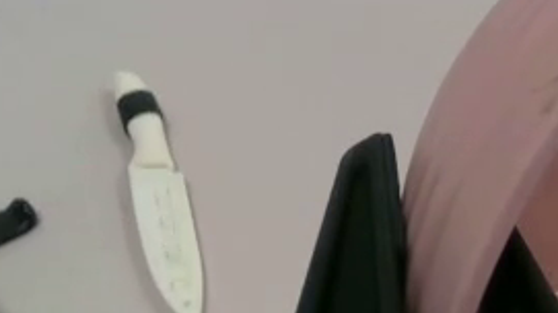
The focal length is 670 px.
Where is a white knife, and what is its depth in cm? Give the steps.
Pixel: (161, 200)
Edge pixels: (135, 205), (185, 195)
Apparent size = sqrt((185 - 135)**2 + (205 - 195)**2) = 51 px
Actual size ~ 2.6 cm
Depth = focal length * actual size / apparent size = 670 * 2.6 / 51 = 34.2 cm
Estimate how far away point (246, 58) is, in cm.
50.4
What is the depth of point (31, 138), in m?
0.40
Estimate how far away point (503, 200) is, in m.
0.07
